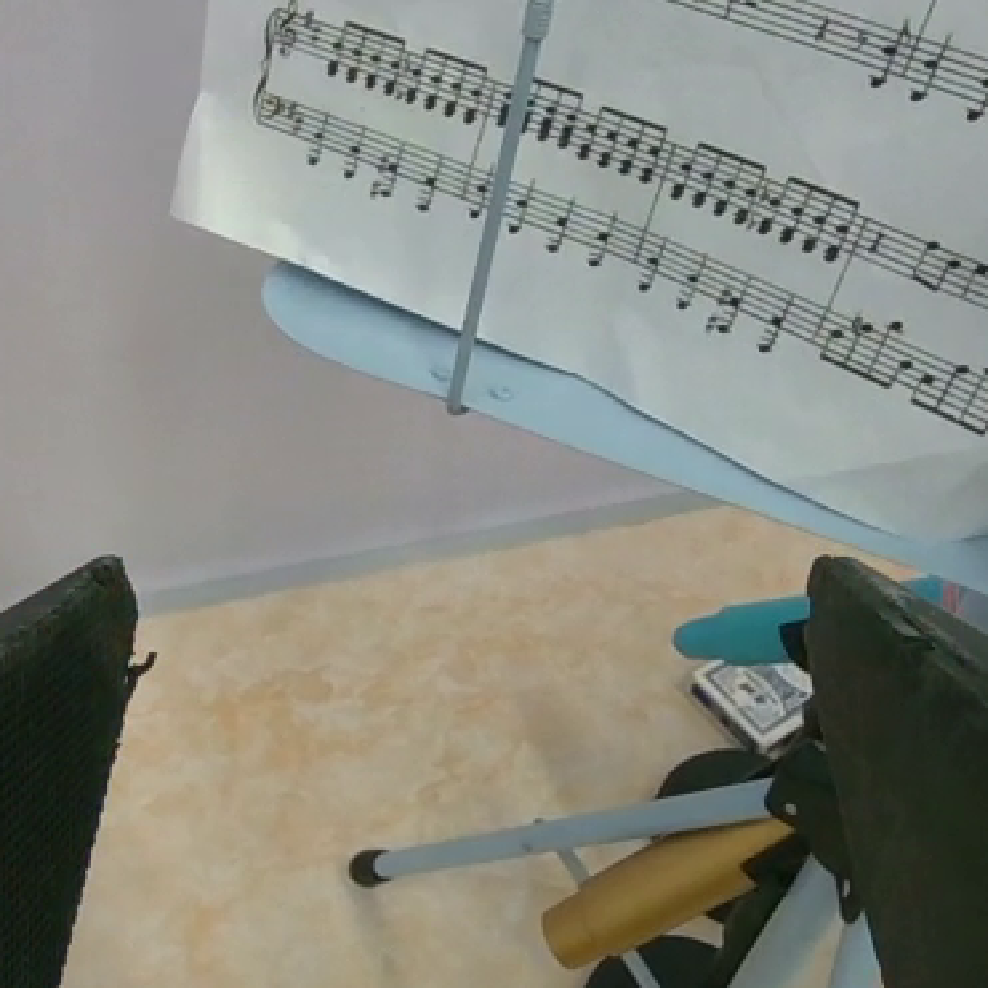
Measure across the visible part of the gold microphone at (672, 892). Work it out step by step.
Actual span: about 3.2 cm
Opposite edges: (648, 845), (688, 923)
Span in the image = sqrt((688 - 648)^2 + (923 - 845)^2) = 88 px
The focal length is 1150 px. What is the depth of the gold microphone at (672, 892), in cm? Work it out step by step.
Distance from the camera = focal length * actual span / span in the image = 1150 * 3.2 / 88 = 41.8 cm
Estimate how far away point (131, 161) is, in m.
0.584
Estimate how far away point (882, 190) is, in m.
0.214
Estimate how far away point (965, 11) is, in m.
0.201
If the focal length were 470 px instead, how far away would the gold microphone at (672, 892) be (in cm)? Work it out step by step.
Distance from the camera = focal length * actual span / span in the image = 470 * 3.2 / 88 = 17.1 cm
